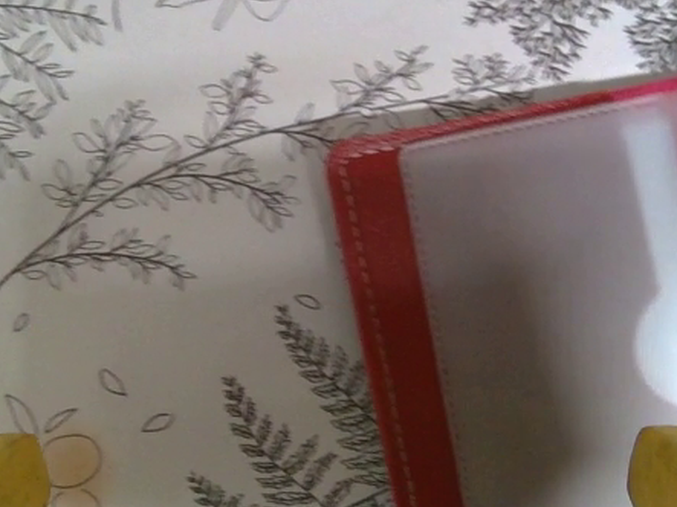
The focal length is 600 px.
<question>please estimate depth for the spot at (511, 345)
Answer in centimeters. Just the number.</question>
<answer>12.0</answer>
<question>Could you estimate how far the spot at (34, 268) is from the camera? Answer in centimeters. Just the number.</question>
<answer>11.9</answer>
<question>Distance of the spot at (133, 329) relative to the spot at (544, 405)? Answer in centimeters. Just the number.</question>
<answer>8.4</answer>
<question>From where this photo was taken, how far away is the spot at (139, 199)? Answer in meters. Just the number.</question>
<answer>0.119</answer>
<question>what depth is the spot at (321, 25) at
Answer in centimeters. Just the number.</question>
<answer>12.0</answer>
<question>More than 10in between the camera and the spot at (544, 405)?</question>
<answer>no</answer>
